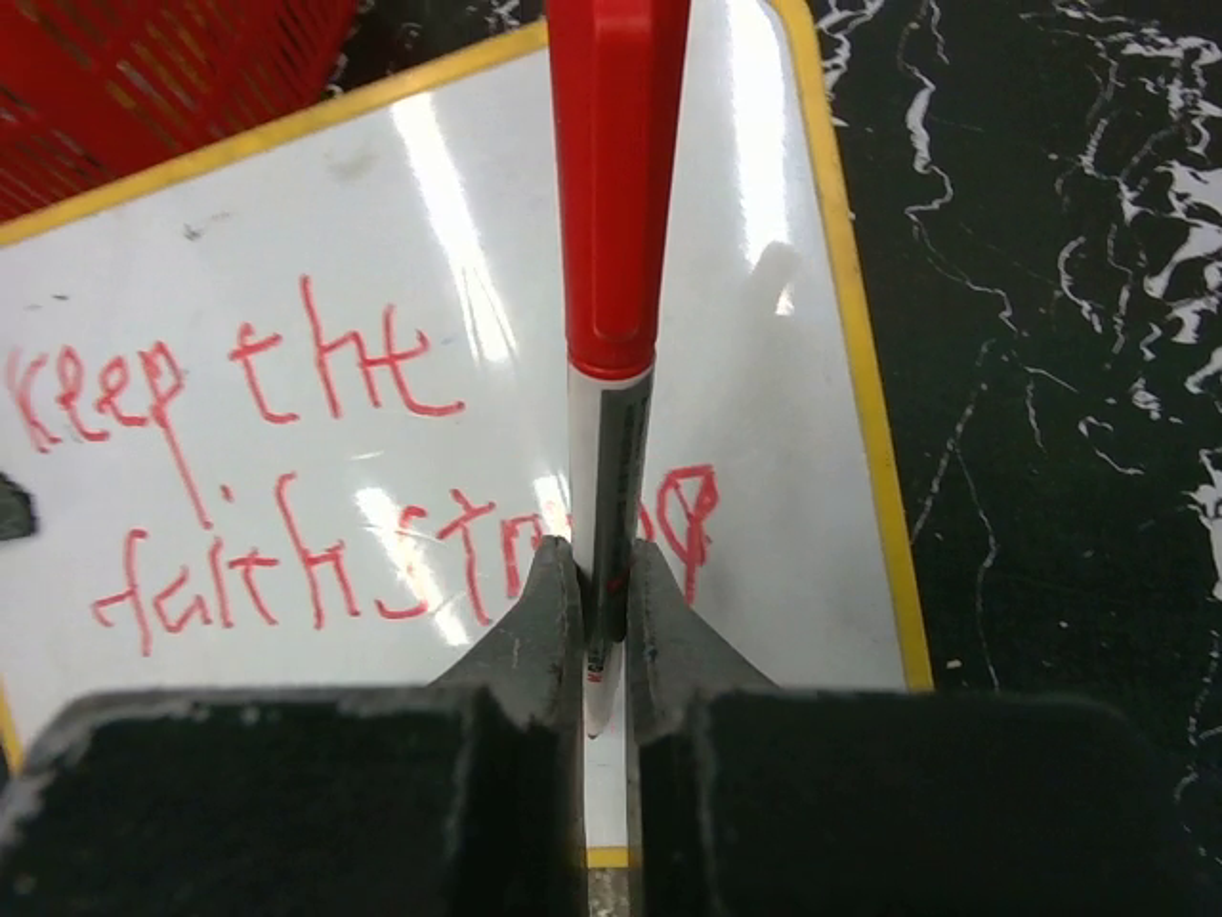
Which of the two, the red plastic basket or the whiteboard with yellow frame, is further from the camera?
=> The red plastic basket
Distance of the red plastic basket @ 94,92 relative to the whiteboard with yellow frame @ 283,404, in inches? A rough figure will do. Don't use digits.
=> Ten inches
